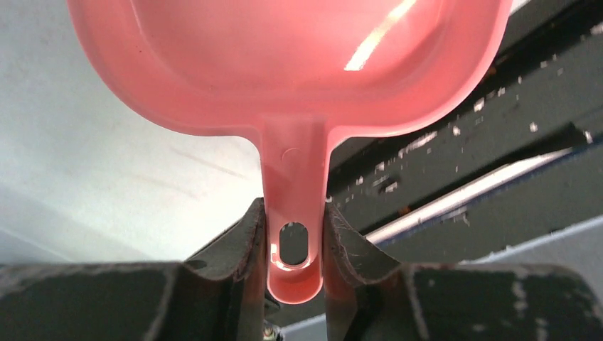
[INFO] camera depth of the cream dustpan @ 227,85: not in this picture
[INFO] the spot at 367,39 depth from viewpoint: 13cm
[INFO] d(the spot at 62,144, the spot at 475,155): 28cm
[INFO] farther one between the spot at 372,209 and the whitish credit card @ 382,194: not in frame
